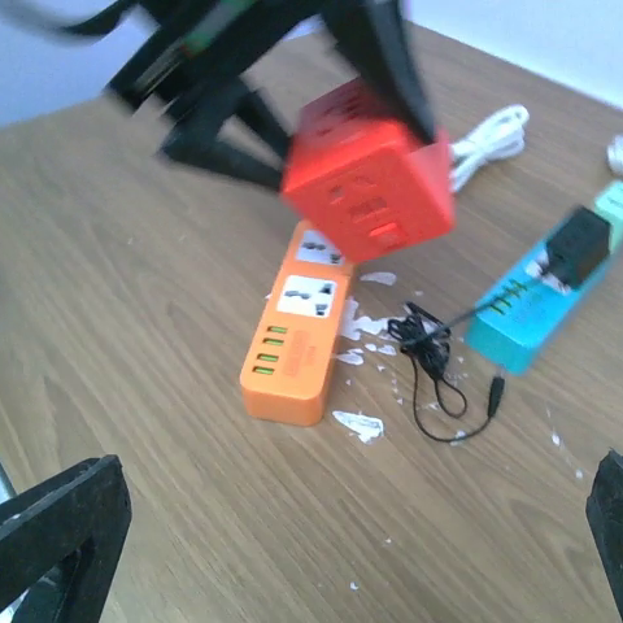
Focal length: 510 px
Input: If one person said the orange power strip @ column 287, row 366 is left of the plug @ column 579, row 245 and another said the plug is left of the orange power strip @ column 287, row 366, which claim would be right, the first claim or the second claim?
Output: the first claim
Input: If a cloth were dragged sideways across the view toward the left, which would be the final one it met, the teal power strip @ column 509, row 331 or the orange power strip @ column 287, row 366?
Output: the orange power strip
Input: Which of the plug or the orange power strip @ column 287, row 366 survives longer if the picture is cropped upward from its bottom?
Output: the plug
